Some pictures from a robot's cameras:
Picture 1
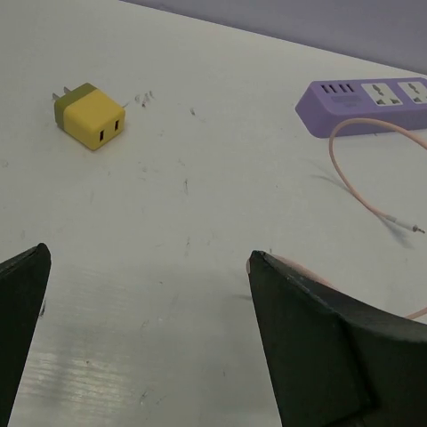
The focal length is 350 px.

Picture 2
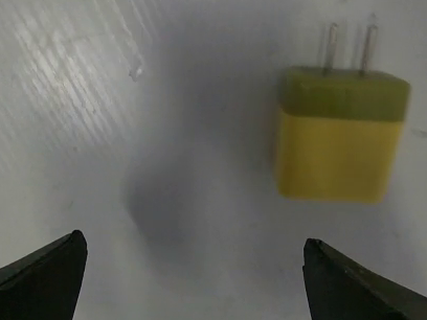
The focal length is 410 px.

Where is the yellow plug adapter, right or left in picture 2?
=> right
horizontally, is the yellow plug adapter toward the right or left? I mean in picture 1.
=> left
